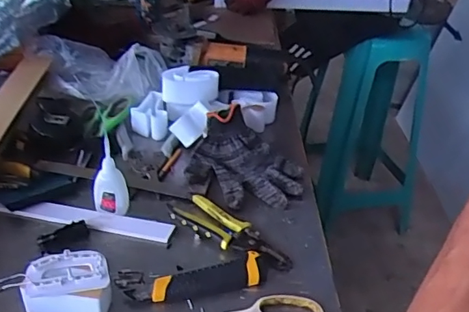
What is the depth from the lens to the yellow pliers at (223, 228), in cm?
64.9
